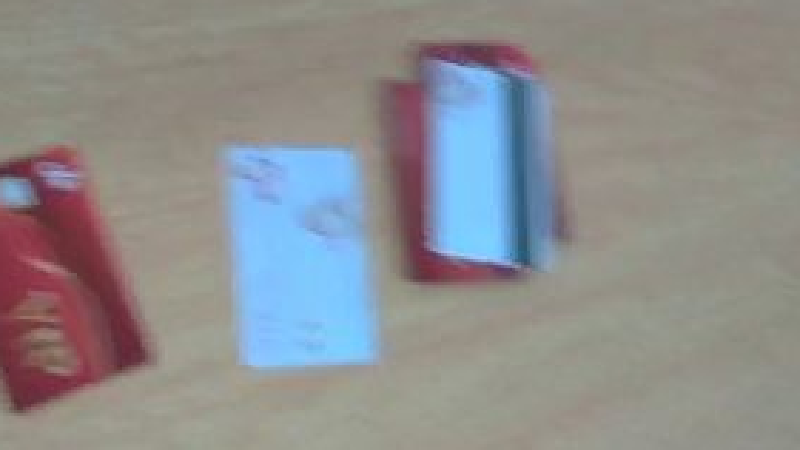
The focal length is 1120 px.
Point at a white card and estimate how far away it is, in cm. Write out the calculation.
Pixel: (297, 197)
Edges: (291, 149), (310, 365)
Size in the image = √((310 − 291)² + (365 − 149)²) = 217 px
Physical size ≈ 8.5 cm
Distance = focal length × physical size ÷ size in the image = 1120 × 8.5 ÷ 217 = 43.9 cm
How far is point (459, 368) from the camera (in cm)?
44.6
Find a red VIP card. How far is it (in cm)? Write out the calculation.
Pixel: (24, 226)
Edges: (2, 167), (79, 384)
Size in the image = √((79 − 2)² + (384 − 167)²) = 230 px
Physical size ≈ 8.1 cm
Distance = focal length × physical size ÷ size in the image = 1120 × 8.1 ÷ 230 = 39.4 cm
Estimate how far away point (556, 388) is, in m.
0.462
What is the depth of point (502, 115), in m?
0.483
